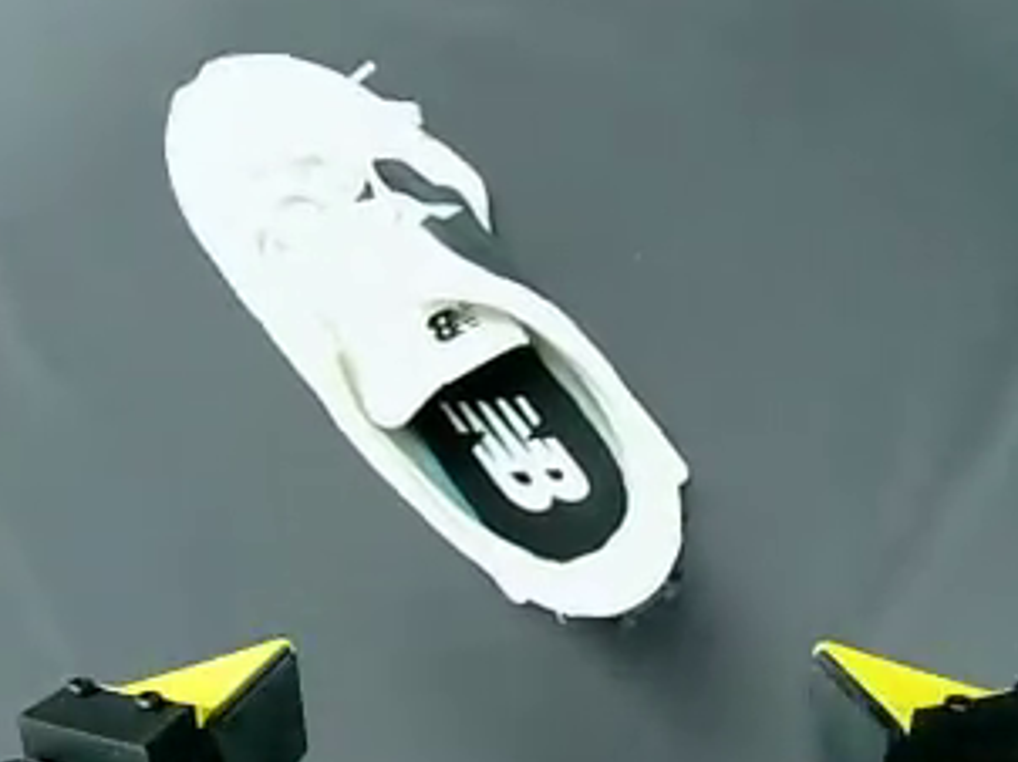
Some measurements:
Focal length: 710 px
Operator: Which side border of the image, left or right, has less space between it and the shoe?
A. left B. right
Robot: A. left
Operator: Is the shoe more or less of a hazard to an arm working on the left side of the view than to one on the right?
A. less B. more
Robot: B. more
